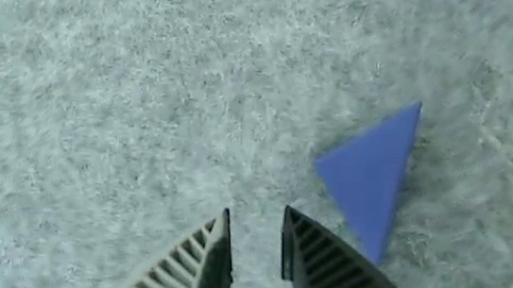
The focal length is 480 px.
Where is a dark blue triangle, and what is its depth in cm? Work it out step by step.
Pixel: (372, 174)
Opposite edges: (316, 164), (402, 185)
Span in the image = sqrt((402 - 316)^2 + (185 - 164)^2) = 89 px
Actual span: about 3.4 cm
Distance from the camera = focal length * actual span / span in the image = 480 * 3.4 / 89 = 18.3 cm
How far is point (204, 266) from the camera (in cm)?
10.5
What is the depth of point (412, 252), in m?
0.192
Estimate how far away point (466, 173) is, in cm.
19.5
